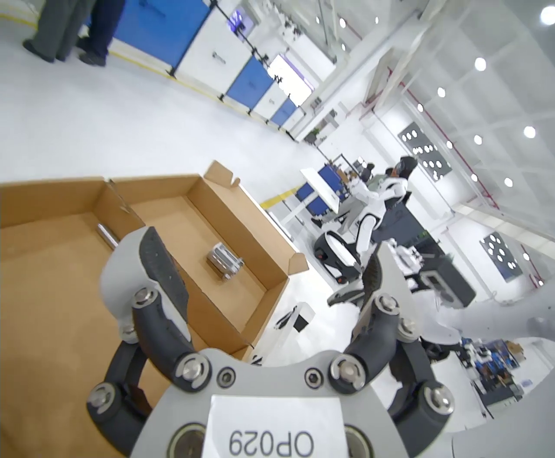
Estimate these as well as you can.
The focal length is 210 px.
Which one is closer to the lens, pixel <61, 100> or pixel <353, 39>, in this image? Return JSON. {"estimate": "pixel <61, 100>"}
Check the photo: how much farther is pixel <265, 84> than pixel <63, 212>, in feet? No need to be exact. Return JSON. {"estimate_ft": 14}
For this photo, is pixel <379, 36> or pixel <174, 183> closer to the camera? Return JSON. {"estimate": "pixel <174, 183>"}
Depth estimate for pixel <102, 80>, please. Use feet. No need to be exact. Return JSON. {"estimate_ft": 6}
